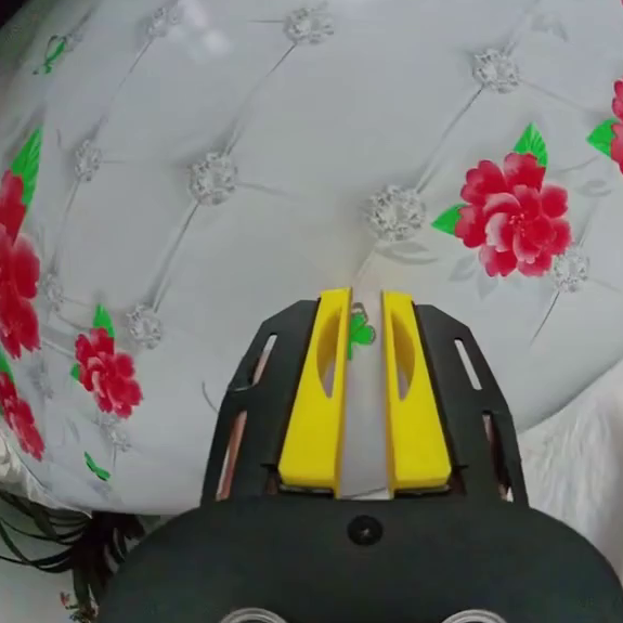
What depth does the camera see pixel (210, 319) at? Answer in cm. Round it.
Roughly 22 centimetres.
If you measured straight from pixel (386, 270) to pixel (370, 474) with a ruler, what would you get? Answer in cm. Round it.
Roughly 17 centimetres.
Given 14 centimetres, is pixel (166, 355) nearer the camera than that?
No.
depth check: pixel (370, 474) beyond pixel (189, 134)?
Yes.
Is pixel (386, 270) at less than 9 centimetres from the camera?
No.
